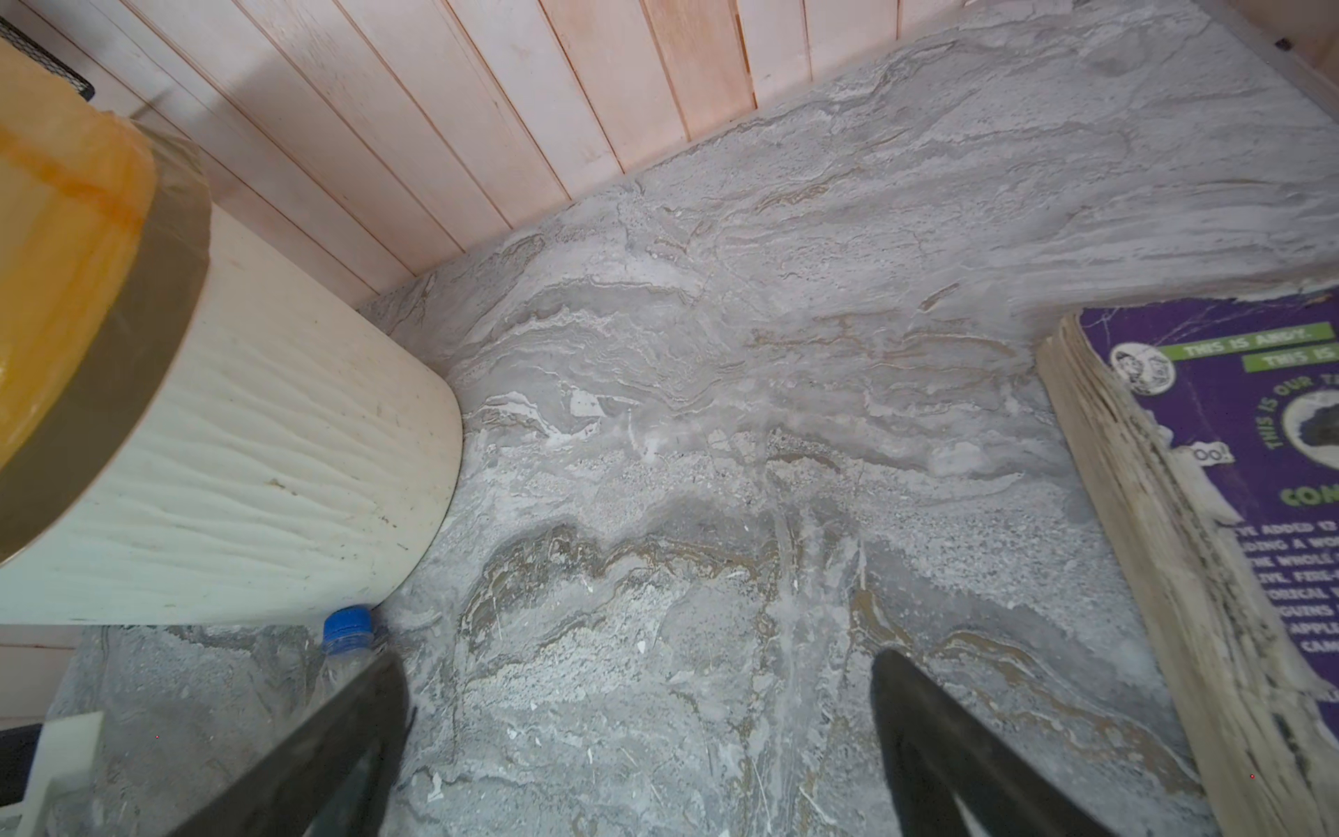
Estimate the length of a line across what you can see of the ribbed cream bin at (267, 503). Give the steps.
Physical size: about 18.6 cm
Opposite edges: (134, 430), (395, 587)
Apparent size = sqrt((395 - 134)^2 + (587 - 430)^2) = 305 px
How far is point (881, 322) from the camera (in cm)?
28.0
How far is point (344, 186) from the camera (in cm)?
48.4
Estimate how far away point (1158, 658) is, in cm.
17.9
